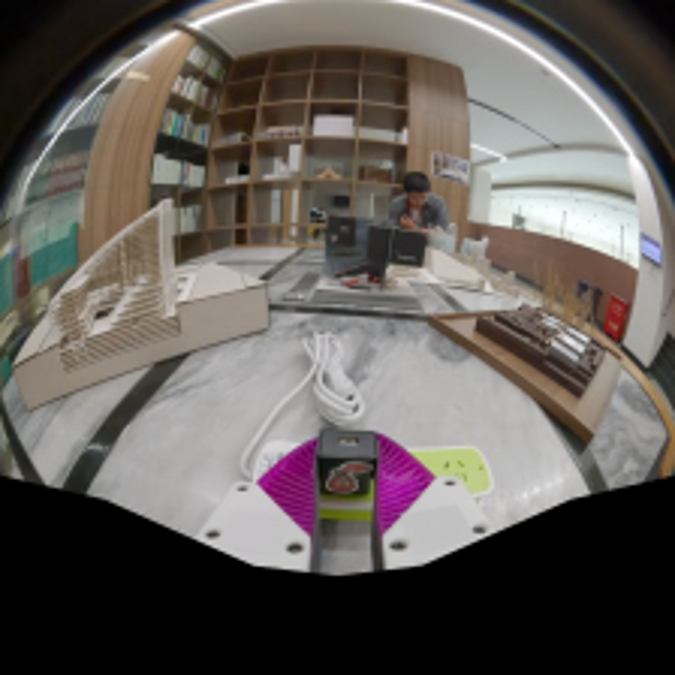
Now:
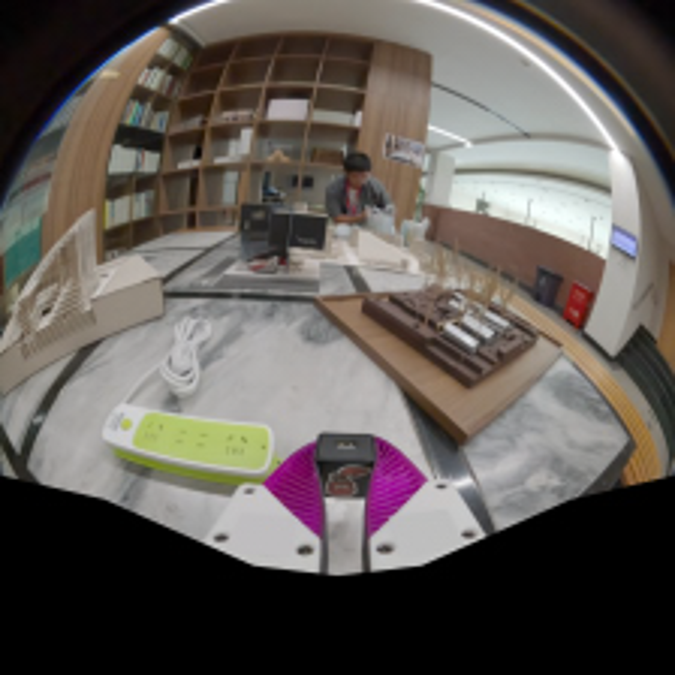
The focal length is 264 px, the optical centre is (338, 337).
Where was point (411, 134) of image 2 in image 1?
[456, 151]
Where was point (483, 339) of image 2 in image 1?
[579, 353]
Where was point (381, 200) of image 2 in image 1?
[443, 219]
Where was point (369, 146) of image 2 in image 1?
[418, 164]
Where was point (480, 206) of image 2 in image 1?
[517, 221]
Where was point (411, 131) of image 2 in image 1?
[456, 148]
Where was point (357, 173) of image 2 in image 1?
[416, 193]
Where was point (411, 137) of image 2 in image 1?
[457, 154]
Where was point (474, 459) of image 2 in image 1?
[596, 454]
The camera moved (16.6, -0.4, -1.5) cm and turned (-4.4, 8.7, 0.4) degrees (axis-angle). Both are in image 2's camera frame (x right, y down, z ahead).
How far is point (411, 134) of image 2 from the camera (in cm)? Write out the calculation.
In image 1: (456, 151)
Lens distortion: too large to triangulate
Estimated depth ≈ 219.5 cm
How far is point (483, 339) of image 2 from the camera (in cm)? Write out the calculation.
In image 1: (579, 353)
Lens distortion: too large to triangulate
Estimated depth ≈ 45.8 cm
